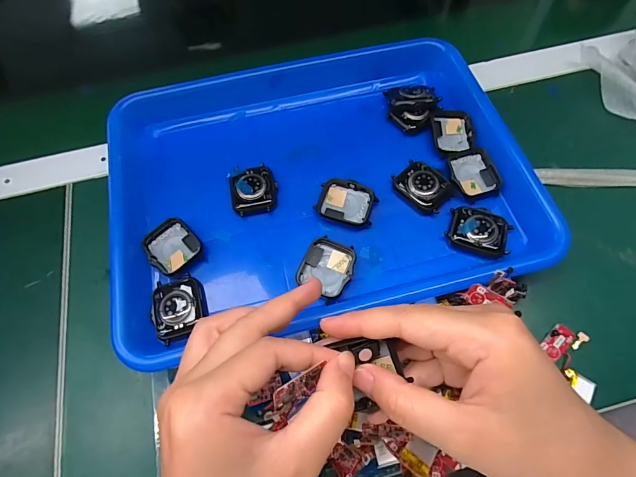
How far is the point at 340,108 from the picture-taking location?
0.35m

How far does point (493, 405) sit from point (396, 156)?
8.78 inches

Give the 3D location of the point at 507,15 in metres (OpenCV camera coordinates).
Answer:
(0.832, -0.982, 1.624)

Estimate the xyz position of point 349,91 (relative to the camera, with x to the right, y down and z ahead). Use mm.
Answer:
(32, -150, 376)

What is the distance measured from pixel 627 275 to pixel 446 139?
7.18 inches

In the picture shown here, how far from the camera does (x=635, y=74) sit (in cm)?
36.6

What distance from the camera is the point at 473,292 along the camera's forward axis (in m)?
0.25

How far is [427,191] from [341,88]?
15.1 centimetres

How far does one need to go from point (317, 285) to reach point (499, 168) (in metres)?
0.20

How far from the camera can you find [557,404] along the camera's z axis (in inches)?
5.89

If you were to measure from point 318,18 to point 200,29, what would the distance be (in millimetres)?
655

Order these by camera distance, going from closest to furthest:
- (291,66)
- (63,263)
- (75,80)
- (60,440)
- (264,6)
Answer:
(60,440) < (63,263) < (291,66) < (75,80) < (264,6)

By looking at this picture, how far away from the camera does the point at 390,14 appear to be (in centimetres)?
208.6

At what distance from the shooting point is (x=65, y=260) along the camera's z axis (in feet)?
1.01

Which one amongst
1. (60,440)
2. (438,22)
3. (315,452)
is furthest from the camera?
(438,22)

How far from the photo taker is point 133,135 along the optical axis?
0.32 m

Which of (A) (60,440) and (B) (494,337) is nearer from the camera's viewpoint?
(B) (494,337)

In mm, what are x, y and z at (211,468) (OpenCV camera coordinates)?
(-40, 86, 138)

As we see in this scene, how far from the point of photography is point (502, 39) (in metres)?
1.68

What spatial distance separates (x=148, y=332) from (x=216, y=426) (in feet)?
0.46

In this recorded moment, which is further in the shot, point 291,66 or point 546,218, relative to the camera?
point 291,66

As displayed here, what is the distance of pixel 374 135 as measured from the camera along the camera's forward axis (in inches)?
13.27
